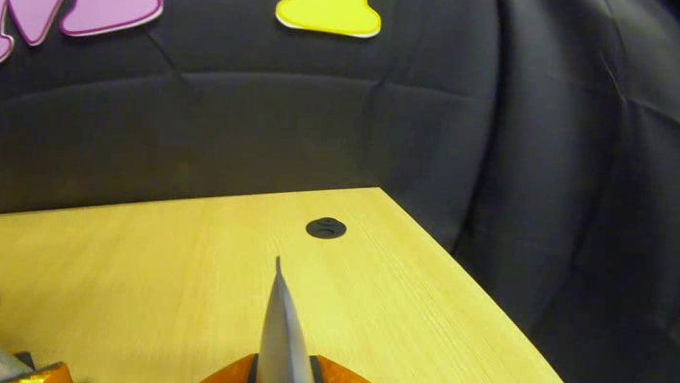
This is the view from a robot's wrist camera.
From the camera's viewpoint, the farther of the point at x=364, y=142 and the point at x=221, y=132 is the point at x=364, y=142.
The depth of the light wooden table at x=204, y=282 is 28 cm.
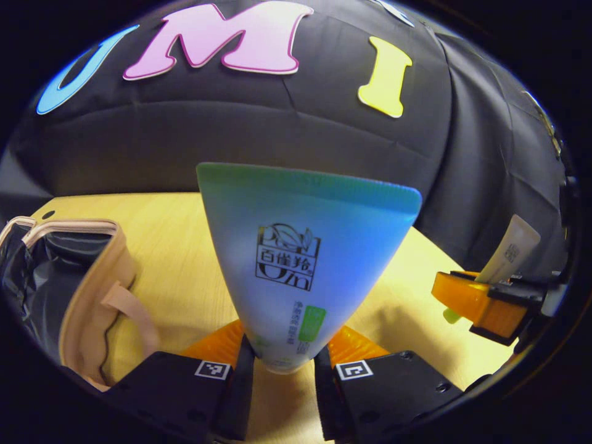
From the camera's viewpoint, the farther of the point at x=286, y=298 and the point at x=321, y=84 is the point at x=321, y=84.
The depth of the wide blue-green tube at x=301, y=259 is 5 cm.
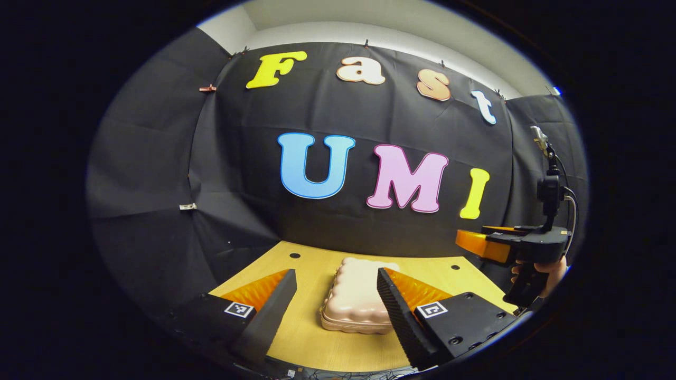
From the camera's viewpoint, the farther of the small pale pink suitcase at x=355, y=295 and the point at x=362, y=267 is the point at x=362, y=267.
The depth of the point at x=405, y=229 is 82 cm.
